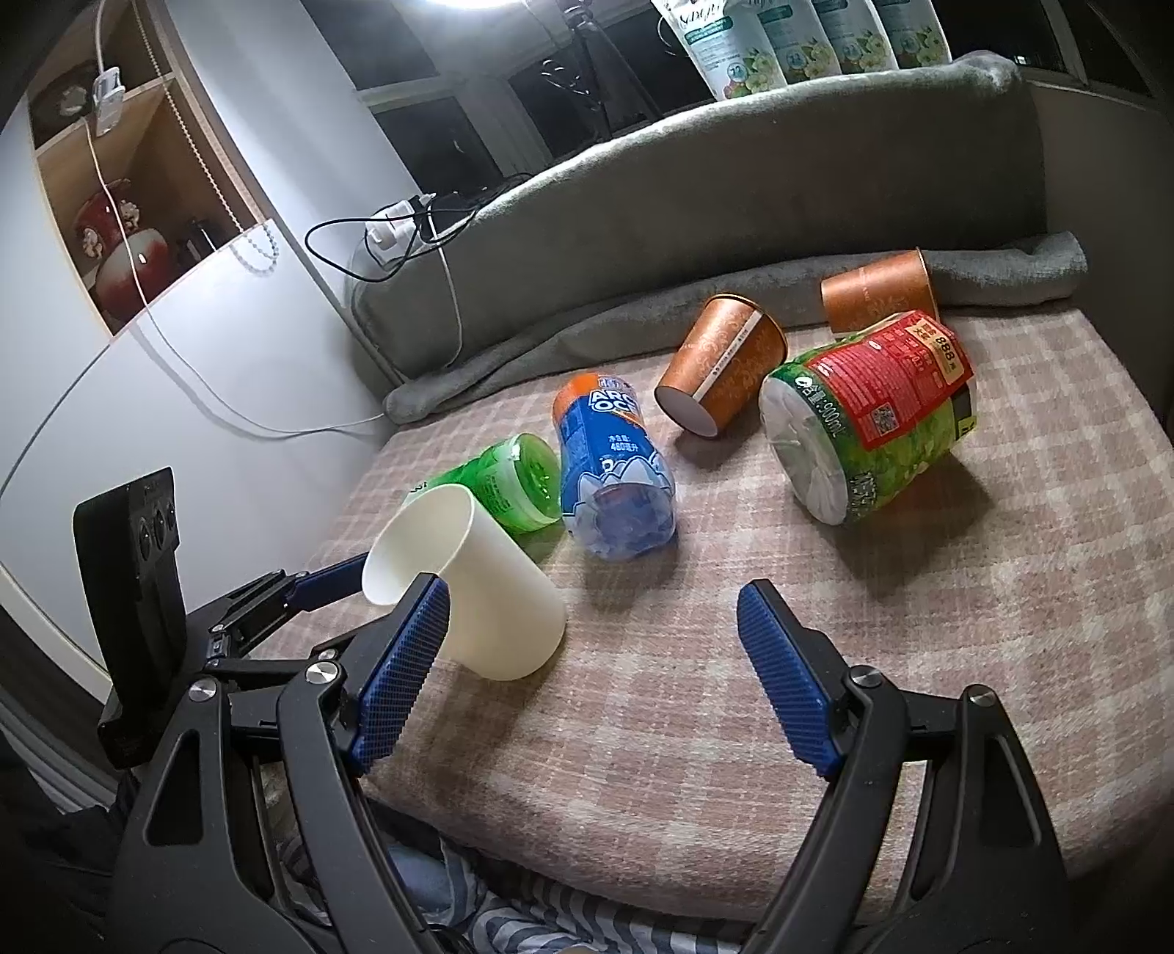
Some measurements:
Width-wise, the blue bottle at <617, 481> comes in at 5.7 cm.
Weighing the plaid cloth at <637, 773> against the blue bottle at <617, 481> for camera distance, the nearer is the plaid cloth.
Going straight from the white cup at <507, 621> to the plaid cloth at <637, 773> covers 9.7 cm.
